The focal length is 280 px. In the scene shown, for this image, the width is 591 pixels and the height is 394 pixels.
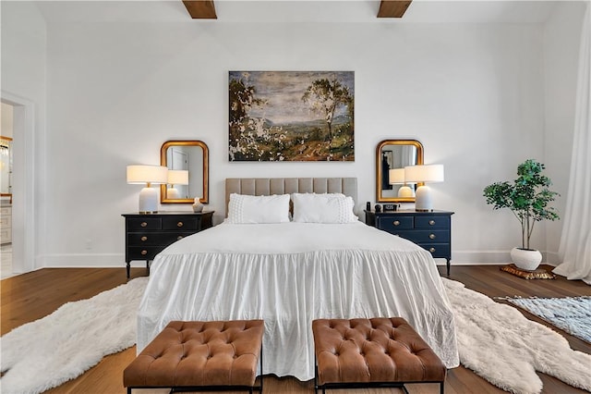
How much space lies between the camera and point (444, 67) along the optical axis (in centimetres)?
415

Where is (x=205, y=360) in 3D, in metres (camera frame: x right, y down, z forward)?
(-0.35, 0.63, 1.09)

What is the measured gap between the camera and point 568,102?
151 inches

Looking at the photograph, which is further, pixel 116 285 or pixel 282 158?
pixel 282 158

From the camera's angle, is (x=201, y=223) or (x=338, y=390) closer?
(x=338, y=390)

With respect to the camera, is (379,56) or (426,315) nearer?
(426,315)

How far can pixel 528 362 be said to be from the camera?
67.3 inches

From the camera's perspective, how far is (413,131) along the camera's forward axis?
4.14m

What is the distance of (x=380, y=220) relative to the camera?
3.59 meters

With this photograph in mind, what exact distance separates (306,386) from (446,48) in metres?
4.66

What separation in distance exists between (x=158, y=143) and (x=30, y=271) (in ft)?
7.91

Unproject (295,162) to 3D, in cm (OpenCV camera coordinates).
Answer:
(-1, -50, 409)

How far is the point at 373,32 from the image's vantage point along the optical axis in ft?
13.5

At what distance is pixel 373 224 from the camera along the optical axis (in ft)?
12.1

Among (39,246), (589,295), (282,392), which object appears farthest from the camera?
(39,246)

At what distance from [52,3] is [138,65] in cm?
132

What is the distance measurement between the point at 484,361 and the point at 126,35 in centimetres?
539

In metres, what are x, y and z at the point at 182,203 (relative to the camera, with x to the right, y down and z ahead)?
(-1.63, 0.10, 4.08)

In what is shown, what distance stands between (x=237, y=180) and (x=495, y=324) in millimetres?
3220

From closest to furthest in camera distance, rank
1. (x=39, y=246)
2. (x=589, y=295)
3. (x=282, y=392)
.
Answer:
(x=282, y=392) → (x=589, y=295) → (x=39, y=246)

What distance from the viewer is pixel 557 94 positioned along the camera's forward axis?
3.98 meters

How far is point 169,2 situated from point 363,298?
447 centimetres

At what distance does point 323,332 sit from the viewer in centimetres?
130
